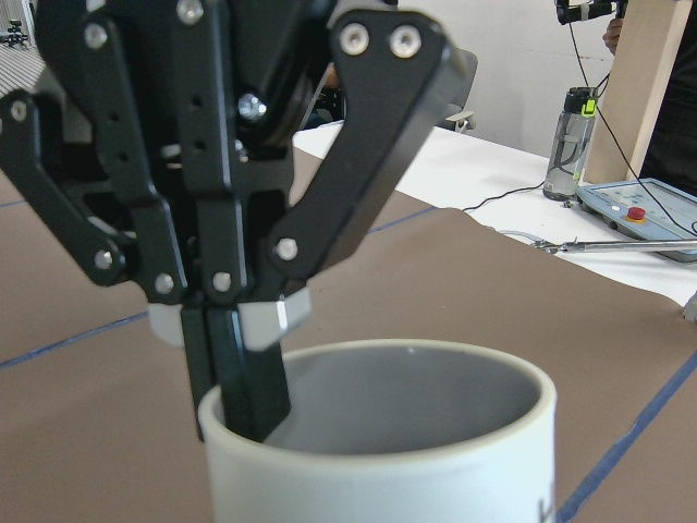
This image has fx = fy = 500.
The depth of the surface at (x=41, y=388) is 43 centimetres.
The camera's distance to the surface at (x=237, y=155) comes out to 11 centimetres.
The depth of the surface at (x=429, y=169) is 126 centimetres.
